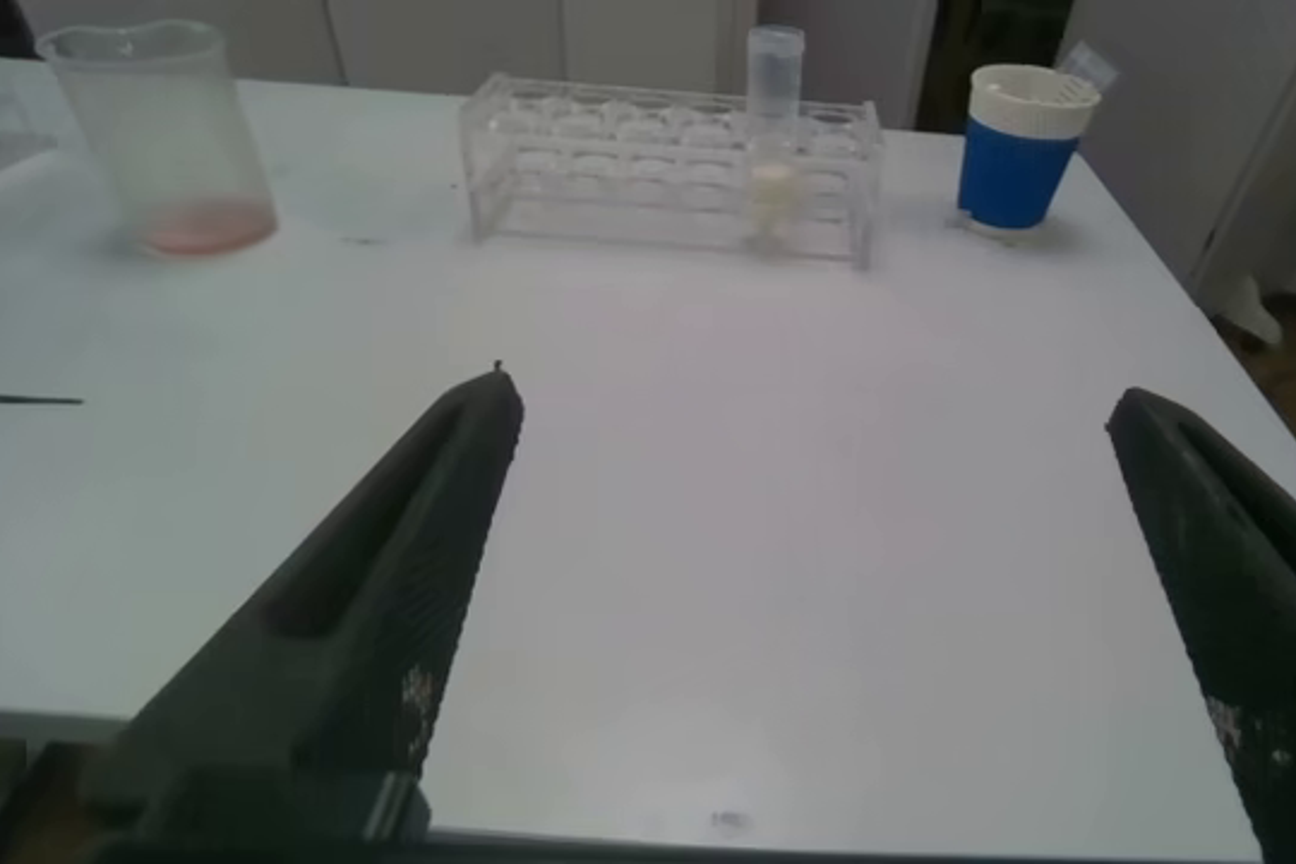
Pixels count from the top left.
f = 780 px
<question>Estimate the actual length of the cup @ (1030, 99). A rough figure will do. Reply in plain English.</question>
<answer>It measures roughly 11cm.</answer>
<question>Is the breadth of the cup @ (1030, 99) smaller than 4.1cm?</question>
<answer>no</answer>
